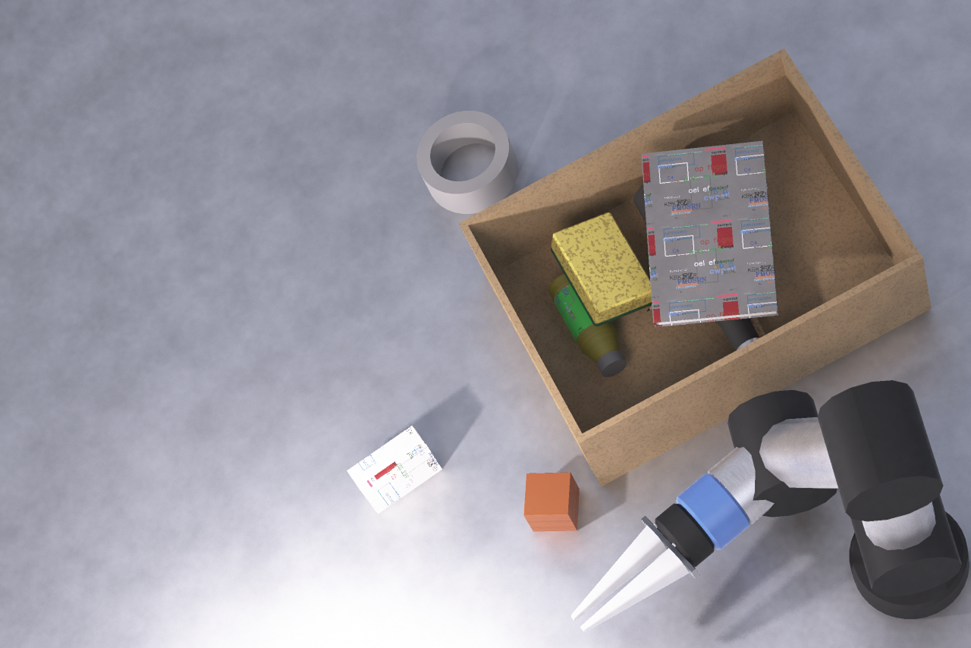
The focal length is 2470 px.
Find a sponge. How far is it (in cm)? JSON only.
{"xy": [601, 268], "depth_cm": 266.6}
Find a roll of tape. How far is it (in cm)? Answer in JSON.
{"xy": [455, 138], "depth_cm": 284.2}
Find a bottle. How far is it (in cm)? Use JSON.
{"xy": [586, 332], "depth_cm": 266.9}
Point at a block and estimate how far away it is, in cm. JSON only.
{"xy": [551, 501], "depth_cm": 259.0}
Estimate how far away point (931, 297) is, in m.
2.643
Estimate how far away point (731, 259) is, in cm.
260.8
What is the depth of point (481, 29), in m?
2.925
